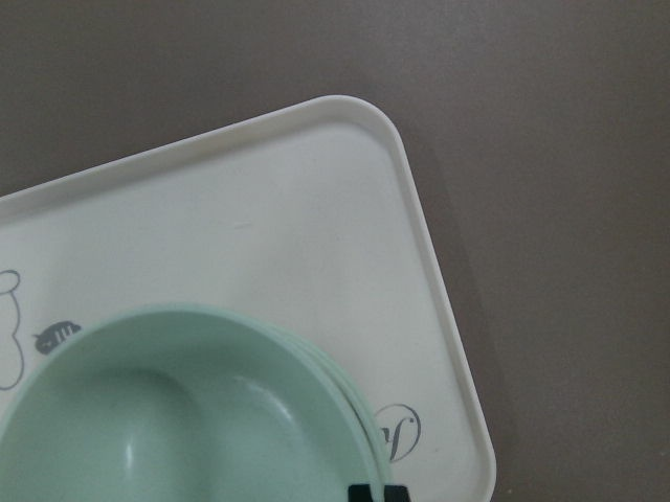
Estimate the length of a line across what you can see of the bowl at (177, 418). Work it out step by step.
Real size ≈ 14.4 cm
Edges: (16, 406), (361, 406)
Size in pixels = 361 - 16 = 345 px
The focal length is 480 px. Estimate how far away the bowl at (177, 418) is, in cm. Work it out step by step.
Distance from the camera = focal length · real size / size in pixels = 480 · 14.4 / 345 = 20.0 cm
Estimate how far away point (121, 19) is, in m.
0.268
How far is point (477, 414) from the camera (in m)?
0.230
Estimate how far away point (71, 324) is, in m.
0.260
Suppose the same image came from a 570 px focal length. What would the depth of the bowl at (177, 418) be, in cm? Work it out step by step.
Distance from the camera = focal length · real size / size in pixels = 570 · 14.4 / 345 = 23.8 cm
